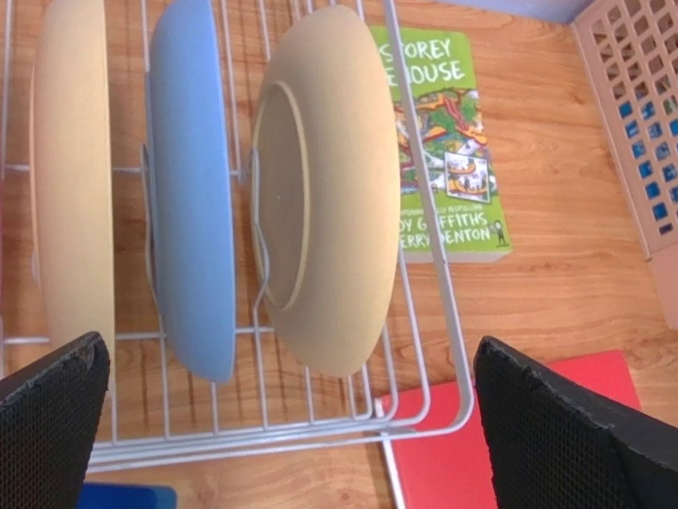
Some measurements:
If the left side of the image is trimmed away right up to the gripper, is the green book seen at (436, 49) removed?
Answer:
No.
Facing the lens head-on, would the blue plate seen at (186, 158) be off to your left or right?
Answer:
Right.
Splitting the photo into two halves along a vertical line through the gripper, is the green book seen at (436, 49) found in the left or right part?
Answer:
Right.
